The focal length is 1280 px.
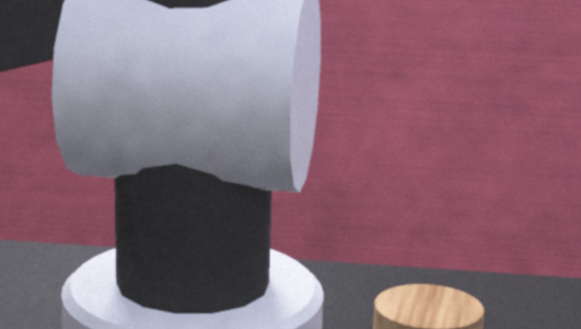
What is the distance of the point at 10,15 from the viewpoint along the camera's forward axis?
24.53 inches

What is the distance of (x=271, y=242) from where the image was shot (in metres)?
1.03

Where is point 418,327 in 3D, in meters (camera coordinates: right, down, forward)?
(0.056, 0.072, 0.567)

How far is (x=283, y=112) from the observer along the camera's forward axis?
1.668 feet

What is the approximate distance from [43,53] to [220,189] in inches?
6.22

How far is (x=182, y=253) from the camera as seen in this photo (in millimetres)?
546

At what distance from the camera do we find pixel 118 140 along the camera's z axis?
527 millimetres

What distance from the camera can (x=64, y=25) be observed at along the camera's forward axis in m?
0.52

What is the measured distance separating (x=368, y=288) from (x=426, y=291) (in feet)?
0.25

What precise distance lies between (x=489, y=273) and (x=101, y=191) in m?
0.42

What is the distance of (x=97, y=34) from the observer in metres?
0.52

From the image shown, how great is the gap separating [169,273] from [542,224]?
514 millimetres

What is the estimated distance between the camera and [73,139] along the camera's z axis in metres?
0.53

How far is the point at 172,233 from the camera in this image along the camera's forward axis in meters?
0.54

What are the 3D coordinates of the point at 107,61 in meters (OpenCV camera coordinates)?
(-0.074, -0.042, 0.517)

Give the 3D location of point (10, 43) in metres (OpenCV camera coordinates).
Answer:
(-0.139, -0.060, 0.627)
